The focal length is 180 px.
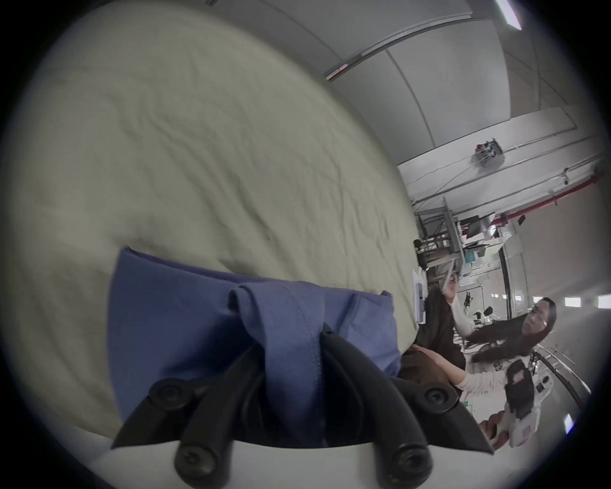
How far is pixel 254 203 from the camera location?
0.213 metres

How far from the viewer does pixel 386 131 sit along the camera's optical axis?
132.0cm

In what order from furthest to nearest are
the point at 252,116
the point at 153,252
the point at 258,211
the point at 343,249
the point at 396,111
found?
the point at 396,111
the point at 343,249
the point at 252,116
the point at 258,211
the point at 153,252

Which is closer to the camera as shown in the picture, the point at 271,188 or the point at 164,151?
the point at 164,151

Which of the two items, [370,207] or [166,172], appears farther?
[370,207]

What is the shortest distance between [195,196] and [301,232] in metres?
0.150

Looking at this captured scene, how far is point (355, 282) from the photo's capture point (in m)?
0.332

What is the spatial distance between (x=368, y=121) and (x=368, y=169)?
3.465ft

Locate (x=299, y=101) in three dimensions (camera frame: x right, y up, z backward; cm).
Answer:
(-1.7, 37.7, -37.5)

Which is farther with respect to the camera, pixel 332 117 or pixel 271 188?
pixel 332 117

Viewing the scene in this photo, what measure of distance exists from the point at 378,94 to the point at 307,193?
4.550 ft

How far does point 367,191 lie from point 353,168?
0.269 ft

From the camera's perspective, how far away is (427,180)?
1.990 metres

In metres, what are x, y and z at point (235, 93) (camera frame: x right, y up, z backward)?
(-0.122, 0.264, -0.226)

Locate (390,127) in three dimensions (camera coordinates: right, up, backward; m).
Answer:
(0.751, 1.044, -1.273)

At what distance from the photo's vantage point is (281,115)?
30.0 centimetres

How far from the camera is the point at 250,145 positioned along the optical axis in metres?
0.227

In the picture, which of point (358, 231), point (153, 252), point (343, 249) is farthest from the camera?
point (358, 231)

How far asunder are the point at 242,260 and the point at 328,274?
0.477 feet

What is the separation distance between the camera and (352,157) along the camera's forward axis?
50.3 centimetres

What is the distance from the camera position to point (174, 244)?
0.449ft

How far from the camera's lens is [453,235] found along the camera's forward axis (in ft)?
4.921

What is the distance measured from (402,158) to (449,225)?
0.879 meters
